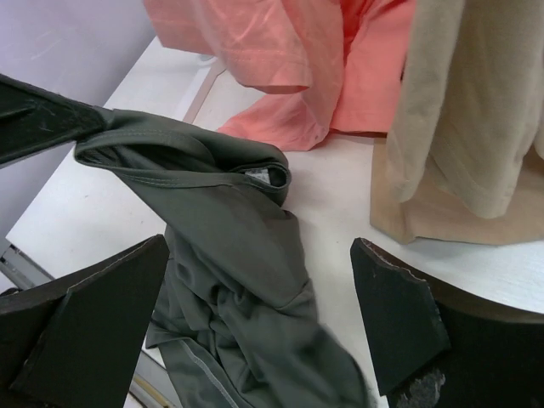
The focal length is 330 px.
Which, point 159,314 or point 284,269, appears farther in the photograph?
point 159,314

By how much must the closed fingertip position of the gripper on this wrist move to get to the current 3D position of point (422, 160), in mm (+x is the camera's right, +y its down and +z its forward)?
(88, -43, 32)

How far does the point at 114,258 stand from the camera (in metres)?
0.12

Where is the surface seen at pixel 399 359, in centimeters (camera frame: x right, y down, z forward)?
(3.8, 4.5, 9.9)

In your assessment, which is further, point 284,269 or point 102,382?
point 284,269

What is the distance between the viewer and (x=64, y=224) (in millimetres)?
568

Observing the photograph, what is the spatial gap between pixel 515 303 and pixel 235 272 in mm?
223

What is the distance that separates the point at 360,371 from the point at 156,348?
8.85 inches

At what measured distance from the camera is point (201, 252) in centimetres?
24.0

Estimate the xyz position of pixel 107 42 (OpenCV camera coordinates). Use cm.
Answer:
(-36.2, -36.5, 72.4)

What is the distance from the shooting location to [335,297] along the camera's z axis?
1.055 feet

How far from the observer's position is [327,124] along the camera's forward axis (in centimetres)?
36.2

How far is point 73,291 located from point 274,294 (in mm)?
196

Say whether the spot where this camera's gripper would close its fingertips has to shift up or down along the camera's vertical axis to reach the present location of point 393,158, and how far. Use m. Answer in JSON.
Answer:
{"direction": "up", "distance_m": 0.049}

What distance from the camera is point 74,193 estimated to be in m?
0.60

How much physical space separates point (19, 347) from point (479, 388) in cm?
9.2

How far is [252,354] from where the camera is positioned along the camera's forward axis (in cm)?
27.8

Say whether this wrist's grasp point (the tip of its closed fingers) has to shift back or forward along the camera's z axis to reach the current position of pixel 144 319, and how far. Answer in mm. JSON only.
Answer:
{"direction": "back", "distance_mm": 21}

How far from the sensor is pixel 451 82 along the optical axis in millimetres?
168

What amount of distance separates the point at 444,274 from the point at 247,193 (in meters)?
0.19

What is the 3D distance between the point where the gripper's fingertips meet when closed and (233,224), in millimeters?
99

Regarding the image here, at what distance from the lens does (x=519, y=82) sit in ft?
0.50

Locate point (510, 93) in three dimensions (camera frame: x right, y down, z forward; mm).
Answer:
(114, -56, 158)

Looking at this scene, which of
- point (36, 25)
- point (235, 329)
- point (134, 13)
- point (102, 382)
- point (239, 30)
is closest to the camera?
point (102, 382)

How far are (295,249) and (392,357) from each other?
0.658 ft

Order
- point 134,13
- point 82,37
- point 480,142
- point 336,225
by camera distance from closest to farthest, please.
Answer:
point 480,142 → point 336,225 → point 82,37 → point 134,13

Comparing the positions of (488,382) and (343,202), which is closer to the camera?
(488,382)
